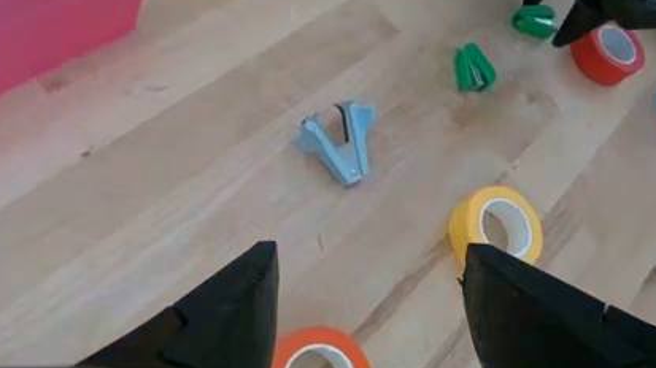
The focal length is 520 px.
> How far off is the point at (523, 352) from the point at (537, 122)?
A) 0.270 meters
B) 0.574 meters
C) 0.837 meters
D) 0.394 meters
D
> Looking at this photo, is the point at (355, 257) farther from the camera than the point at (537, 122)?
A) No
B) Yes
A
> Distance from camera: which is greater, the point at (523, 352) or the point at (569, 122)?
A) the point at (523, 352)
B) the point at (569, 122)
B
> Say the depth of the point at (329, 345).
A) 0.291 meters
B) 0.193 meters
A
